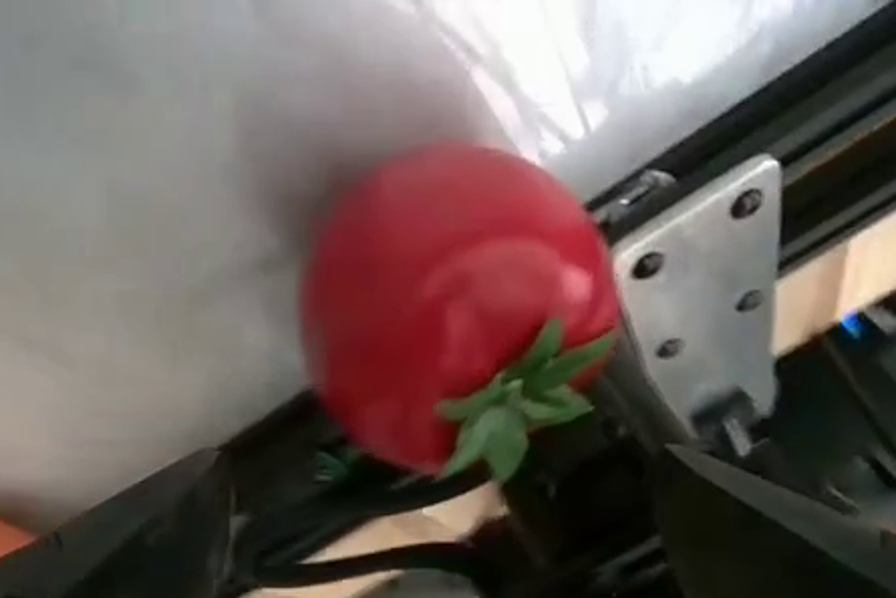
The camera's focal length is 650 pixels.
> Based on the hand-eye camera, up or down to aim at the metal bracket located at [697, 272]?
up
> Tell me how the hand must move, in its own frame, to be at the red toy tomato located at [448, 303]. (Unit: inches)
right: 0.1 in / up: 0.9 in / forward: 0.9 in
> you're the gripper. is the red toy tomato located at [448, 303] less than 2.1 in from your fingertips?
yes
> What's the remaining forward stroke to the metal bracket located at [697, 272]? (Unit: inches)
~4.2 in
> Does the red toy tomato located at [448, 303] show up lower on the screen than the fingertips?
no
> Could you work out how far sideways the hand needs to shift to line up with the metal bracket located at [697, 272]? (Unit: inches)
right: 3.6 in
